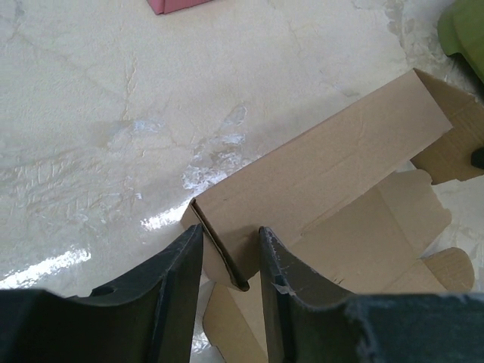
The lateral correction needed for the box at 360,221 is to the right.
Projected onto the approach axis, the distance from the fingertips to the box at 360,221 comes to 7.4 cm.
